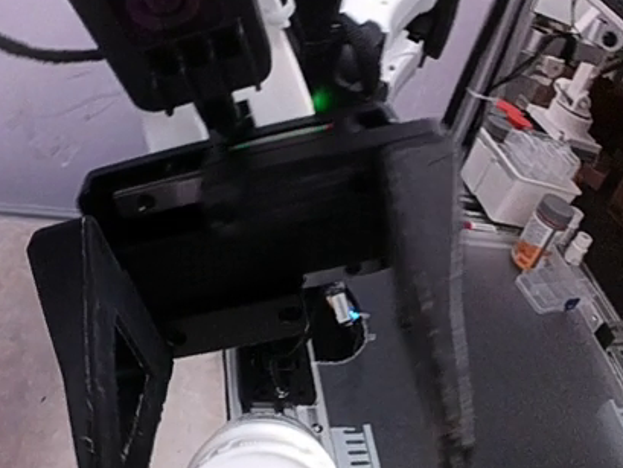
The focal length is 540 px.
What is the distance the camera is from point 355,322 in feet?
1.874

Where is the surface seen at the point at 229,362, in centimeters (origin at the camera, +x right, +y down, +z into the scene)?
(-7.6, 12.0, 49.2)

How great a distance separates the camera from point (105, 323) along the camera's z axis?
12.0cm

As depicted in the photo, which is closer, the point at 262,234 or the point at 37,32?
the point at 262,234

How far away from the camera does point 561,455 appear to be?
496 millimetres

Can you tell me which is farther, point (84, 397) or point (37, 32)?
point (37, 32)

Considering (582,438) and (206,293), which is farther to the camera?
(582,438)

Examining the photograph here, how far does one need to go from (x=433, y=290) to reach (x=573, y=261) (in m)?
0.737

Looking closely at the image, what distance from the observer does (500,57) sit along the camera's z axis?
1.975 feet

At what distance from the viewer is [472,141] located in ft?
2.189

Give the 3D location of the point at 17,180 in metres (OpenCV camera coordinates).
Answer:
(-0.372, -0.070, 0.613)

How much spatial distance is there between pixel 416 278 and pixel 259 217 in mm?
48

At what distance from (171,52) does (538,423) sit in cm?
55.7

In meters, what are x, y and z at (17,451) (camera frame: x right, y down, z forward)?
(-0.229, 0.174, 0.357)

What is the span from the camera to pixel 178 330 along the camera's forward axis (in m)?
0.165

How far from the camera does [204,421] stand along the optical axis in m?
0.435

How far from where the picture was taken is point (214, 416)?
0.441 metres

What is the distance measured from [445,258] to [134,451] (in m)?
0.084

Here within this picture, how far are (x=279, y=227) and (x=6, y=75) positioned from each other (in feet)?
1.752

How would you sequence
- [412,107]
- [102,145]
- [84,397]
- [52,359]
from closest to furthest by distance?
[84,397] → [52,359] → [102,145] → [412,107]

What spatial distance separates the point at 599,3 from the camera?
0.488m

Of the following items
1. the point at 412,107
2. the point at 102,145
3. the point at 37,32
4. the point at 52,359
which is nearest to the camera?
the point at 52,359

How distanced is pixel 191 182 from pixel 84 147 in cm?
52.8
